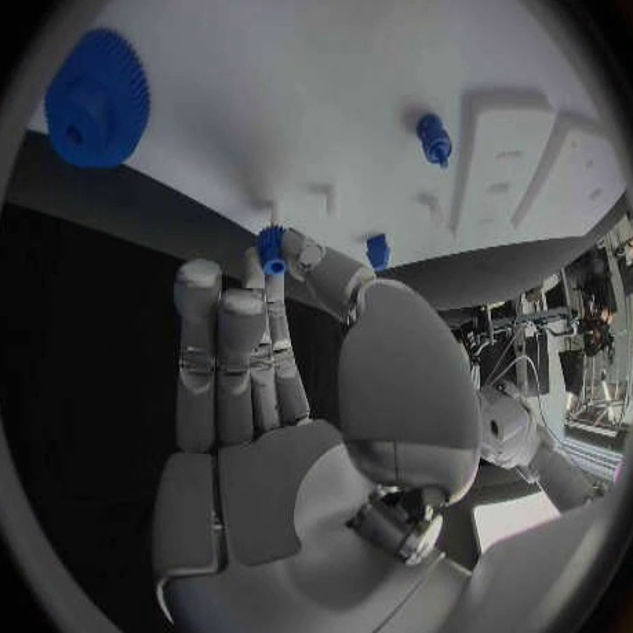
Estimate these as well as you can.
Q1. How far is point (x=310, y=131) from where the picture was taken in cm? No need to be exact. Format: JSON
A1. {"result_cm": 7}

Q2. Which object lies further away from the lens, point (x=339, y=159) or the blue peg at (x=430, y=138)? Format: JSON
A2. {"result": "point (x=339, y=159)"}

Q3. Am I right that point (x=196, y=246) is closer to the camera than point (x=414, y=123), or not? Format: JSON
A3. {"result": false}

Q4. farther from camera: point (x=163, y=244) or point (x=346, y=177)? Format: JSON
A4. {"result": "point (x=163, y=244)"}

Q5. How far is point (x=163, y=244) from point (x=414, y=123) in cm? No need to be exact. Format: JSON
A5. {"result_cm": 24}

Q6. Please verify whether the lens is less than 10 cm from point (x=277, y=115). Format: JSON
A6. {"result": true}

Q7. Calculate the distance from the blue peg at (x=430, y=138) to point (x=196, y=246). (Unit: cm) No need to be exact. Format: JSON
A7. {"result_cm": 22}

